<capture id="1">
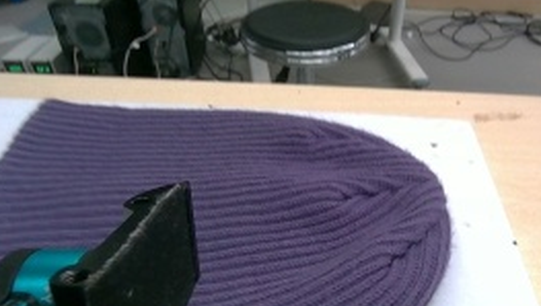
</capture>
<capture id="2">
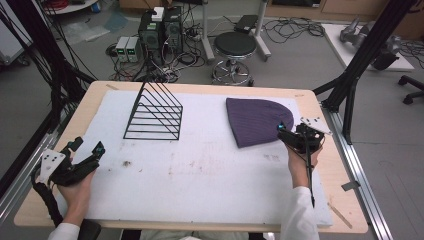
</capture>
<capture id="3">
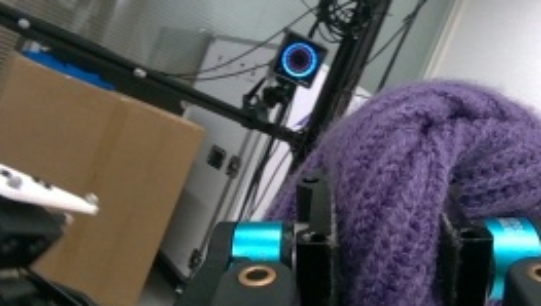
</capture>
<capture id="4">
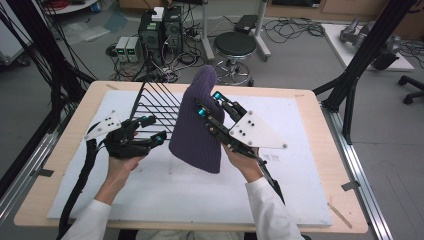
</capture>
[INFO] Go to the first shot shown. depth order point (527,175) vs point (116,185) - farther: Point (527,175)
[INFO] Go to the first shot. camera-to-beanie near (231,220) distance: 23 cm
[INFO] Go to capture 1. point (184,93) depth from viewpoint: 42 cm
